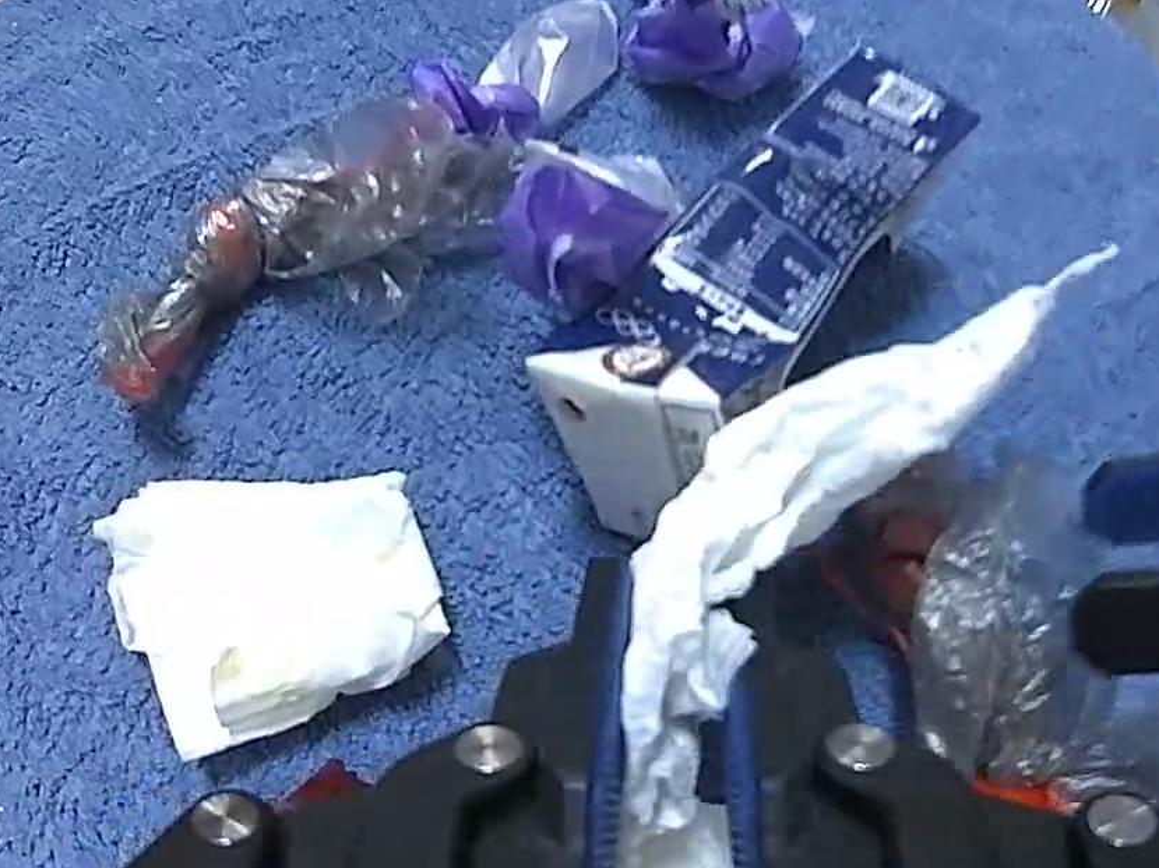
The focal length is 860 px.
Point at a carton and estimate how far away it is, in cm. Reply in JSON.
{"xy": [770, 243], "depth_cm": 18.0}
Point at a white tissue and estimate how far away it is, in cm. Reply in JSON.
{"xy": [827, 451], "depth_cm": 13.3}
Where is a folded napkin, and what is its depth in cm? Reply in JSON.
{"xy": [274, 606], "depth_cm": 14.5}
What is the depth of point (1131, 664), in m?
0.12
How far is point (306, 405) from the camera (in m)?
0.19
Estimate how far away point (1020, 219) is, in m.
0.26
